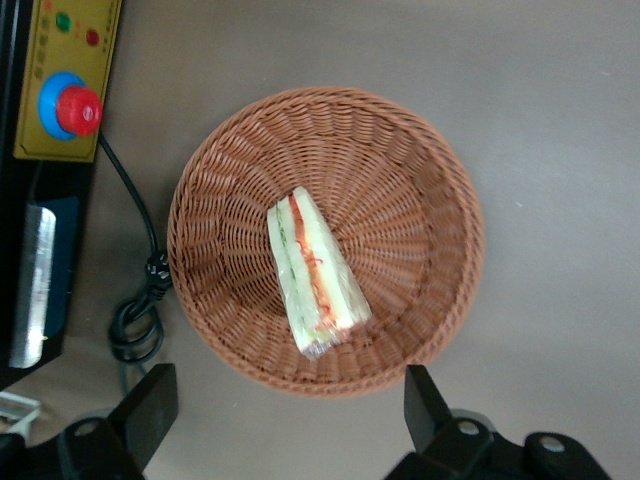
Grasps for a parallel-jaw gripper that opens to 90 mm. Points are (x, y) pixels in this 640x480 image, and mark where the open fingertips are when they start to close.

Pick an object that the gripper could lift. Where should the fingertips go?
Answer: [[272, 315], [362, 282]]

